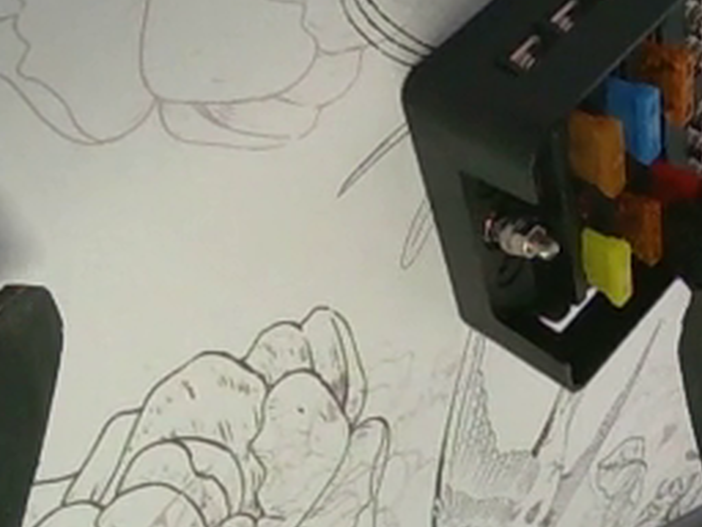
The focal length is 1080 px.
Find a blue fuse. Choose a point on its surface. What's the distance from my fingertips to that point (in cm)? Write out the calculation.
Where the fingertips would meet: pixel (334, 309), depth ≈ 15.0 cm
Blue fuse: pixel (637, 105), depth ≈ 21.5 cm
Forward = object depth − fingertip depth = 21.5 − 15.0 = 6.5 cm
Right of the fingertips ≈ 5.8 cm
Down from the fingertips ≈ -3.3 cm
Total distance = √(forward² + right² + down²) = √(6.5² + 5.8² + (-3.3)²) = 9.3 cm
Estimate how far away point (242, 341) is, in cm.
20.5
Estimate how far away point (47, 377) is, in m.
0.146
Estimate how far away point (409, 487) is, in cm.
28.0
